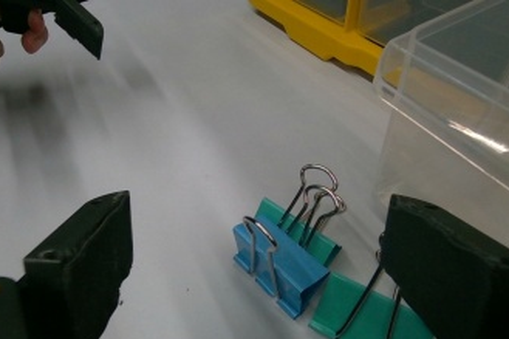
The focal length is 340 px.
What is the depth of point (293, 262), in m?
0.143
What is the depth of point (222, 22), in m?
0.339
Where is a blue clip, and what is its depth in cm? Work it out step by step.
Position in the image: (291, 274)
Endpoints: (234, 228), (311, 295)
Span in pixels = √((311 − 234)² + (295 − 228)²) = 102 px
Physical span ≈ 4.3 cm
Distance from the camera = focal length × physical span ÷ span in pixels = 340 × 4.3 ÷ 102 = 14.3 cm
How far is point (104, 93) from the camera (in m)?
0.285
